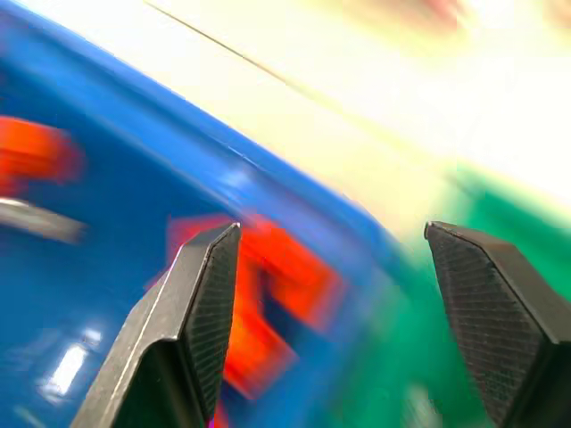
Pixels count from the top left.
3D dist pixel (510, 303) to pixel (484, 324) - 10 mm
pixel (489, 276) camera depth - 70 mm
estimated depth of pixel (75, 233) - 197 mm
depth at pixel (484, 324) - 72 mm
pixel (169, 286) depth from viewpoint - 68 mm
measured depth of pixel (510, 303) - 64 mm
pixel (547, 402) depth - 59 mm
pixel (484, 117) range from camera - 262 mm
